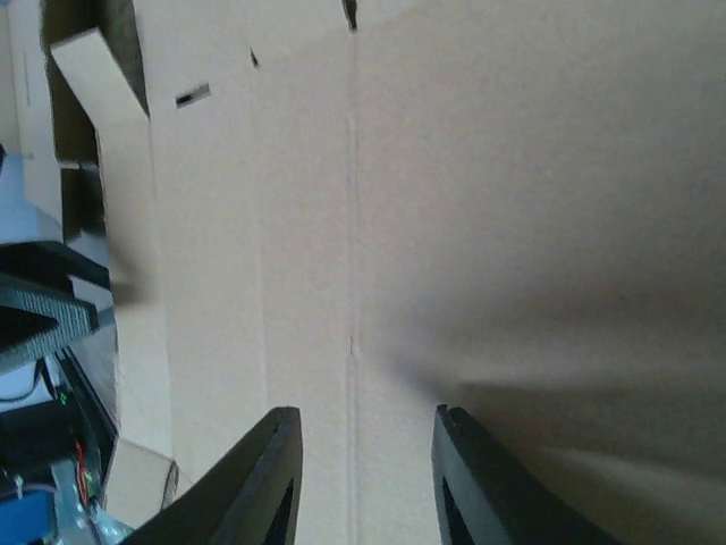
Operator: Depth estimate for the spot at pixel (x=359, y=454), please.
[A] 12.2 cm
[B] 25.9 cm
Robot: [A]
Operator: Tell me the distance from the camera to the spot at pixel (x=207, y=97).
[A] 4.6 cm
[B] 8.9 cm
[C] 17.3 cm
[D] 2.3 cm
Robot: [C]
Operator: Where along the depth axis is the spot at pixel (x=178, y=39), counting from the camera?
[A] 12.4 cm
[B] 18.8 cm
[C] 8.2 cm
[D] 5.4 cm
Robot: [B]
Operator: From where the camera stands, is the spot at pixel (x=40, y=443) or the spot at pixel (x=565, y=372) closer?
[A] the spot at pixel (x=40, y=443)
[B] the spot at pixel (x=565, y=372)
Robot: [B]
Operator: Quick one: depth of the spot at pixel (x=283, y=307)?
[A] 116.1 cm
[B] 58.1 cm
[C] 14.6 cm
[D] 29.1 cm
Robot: [C]
